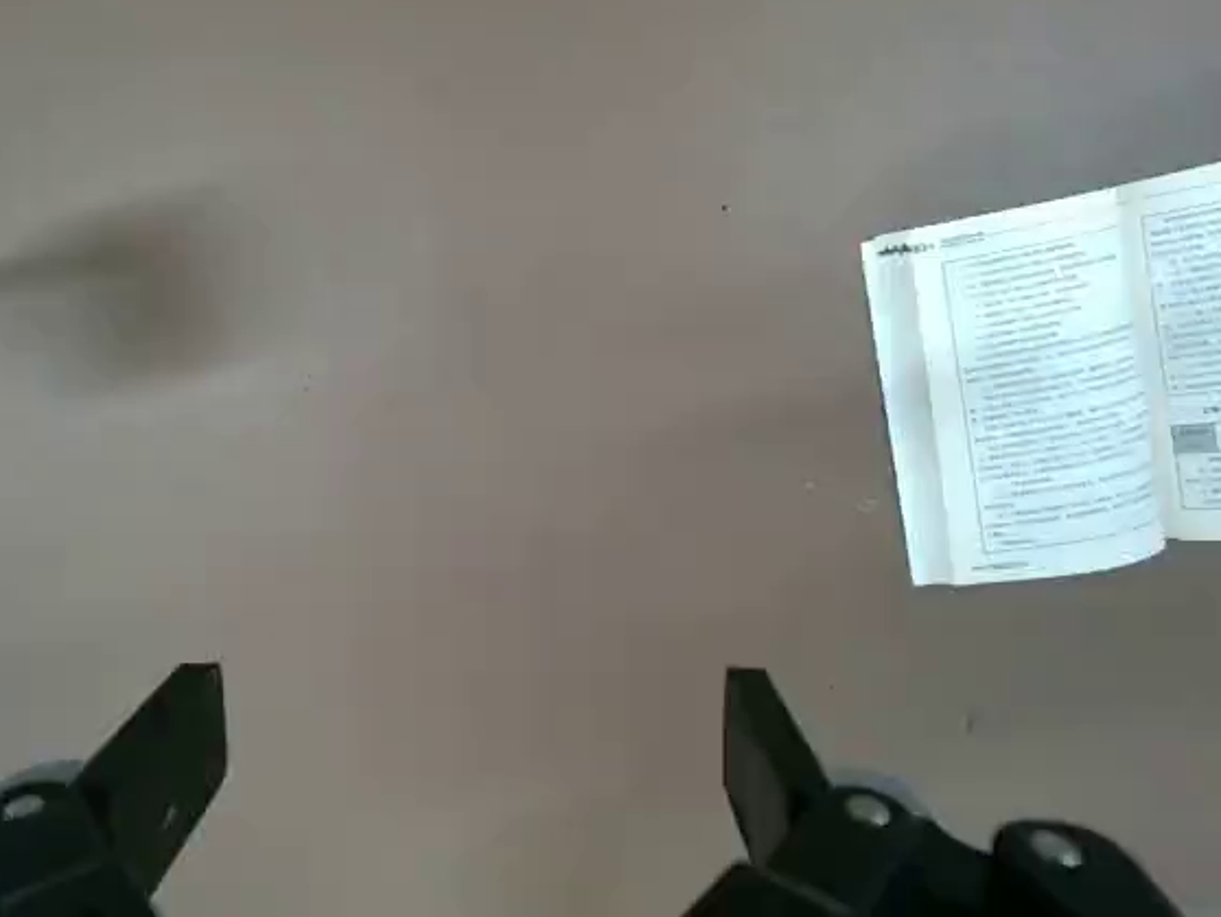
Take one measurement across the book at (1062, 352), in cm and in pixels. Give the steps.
Real size ≈ 23.7 cm
Edges: (1039, 204), (1096, 569)
Apparent size = √((1096 − 1039)² + (569 − 204)²) = 369 px
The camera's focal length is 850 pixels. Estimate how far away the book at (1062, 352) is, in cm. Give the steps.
Depth = focal length × real size / apparent size = 850 × 23.7 / 369 = 54.6 cm
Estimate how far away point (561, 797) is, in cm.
60.0
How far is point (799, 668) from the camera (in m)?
0.589
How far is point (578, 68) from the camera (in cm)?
54.5
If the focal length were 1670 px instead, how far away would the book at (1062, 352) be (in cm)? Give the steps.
Depth = focal length × real size / apparent size = 1670 × 23.7 / 369 = 107.3 cm
